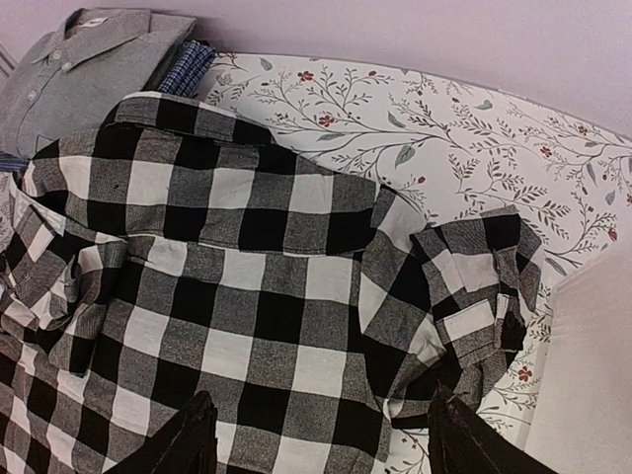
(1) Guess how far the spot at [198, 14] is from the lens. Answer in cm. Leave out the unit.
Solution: 35.0
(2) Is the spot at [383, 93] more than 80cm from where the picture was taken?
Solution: No
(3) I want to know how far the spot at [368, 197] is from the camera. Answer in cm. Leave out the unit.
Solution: 29.5
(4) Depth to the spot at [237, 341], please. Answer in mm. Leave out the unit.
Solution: 267
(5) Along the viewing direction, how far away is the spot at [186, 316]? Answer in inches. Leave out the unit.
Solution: 10.9
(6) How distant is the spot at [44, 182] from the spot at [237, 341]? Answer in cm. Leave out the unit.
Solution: 23.9
